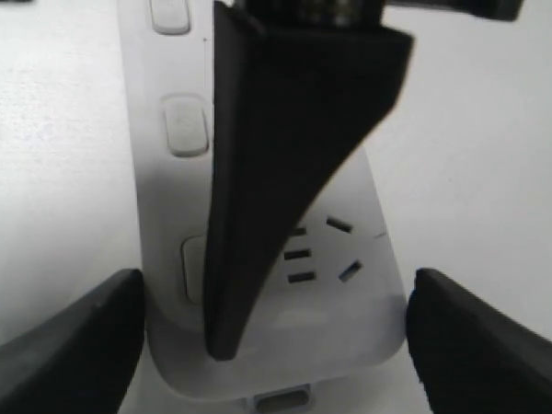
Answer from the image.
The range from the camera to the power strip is 117mm.
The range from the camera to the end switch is 116mm.
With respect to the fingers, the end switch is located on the left.
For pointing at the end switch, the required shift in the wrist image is up.
